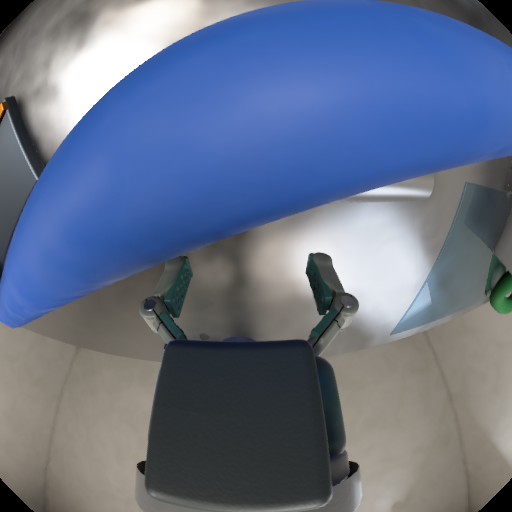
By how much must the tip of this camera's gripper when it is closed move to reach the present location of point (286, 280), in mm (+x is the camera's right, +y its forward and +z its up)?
(31, 56, -17)

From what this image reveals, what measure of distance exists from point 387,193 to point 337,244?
0.066 meters

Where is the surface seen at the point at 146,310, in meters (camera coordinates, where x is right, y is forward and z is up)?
(-0.050, 0.082, -0.025)

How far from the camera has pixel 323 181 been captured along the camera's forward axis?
35mm

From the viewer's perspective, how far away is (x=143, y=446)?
1.456 metres

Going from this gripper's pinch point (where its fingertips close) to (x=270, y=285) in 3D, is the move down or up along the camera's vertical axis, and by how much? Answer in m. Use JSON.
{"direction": "down", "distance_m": 0.022}

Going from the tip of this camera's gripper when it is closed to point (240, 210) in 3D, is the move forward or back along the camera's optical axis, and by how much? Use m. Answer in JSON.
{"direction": "back", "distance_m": 0.081}

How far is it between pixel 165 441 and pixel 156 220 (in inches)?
1.65

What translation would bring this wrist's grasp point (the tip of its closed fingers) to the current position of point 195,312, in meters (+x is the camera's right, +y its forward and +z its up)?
(-0.060, 0.085, -0.056)

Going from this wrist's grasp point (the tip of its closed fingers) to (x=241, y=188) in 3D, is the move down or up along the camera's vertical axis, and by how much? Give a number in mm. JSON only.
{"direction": "up", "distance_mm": 17}

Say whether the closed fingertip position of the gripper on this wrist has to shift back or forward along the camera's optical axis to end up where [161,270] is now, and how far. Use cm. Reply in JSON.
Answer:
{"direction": "forward", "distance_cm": 4.6}

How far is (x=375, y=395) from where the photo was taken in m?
1.778

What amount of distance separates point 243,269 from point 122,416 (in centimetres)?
324.0

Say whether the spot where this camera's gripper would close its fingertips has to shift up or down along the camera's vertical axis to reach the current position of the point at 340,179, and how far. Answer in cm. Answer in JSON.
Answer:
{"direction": "up", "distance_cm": 1.9}

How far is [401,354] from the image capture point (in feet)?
6.865

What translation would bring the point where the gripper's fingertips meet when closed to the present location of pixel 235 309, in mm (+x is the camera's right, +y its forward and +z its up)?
(-16, 82, -50)

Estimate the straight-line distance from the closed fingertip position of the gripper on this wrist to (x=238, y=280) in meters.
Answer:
0.058

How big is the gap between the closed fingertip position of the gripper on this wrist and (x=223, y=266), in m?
0.049

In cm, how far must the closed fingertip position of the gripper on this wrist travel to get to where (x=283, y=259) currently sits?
4.8

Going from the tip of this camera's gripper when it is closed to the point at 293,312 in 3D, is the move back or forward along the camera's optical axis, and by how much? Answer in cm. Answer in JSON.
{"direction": "forward", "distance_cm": 8.8}
